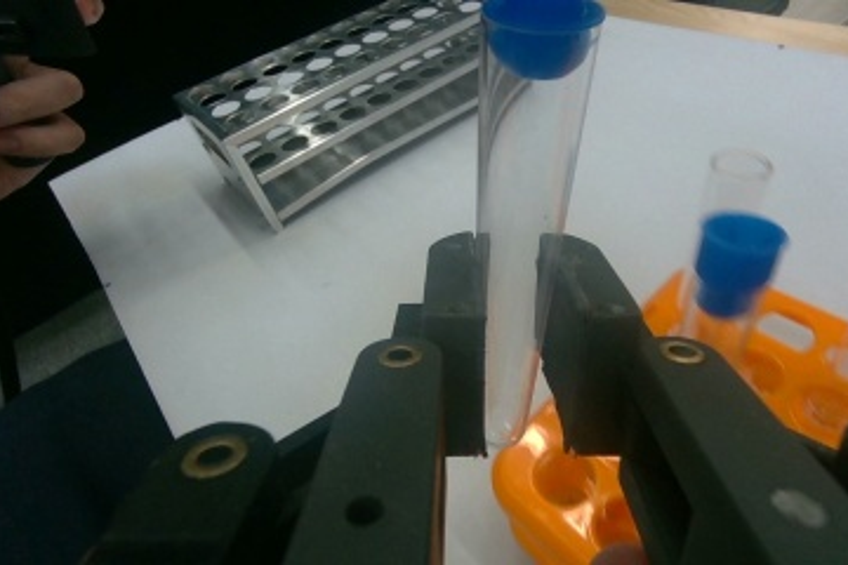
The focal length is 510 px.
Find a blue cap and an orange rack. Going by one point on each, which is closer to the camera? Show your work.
Blue cap: pixel (745, 241), depth ≈ 10.1 cm
Orange rack: pixel (559, 493), depth ≈ 15.1 cm
Compare the depths: 10.1 < 15.1
Closer: blue cap
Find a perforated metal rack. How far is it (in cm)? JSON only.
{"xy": [262, 111], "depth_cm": 31.2}
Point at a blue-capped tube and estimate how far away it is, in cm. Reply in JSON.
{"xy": [540, 31], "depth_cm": 5.5}
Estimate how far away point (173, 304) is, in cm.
31.4
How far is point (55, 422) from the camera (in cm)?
30.3
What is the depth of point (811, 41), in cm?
44.2
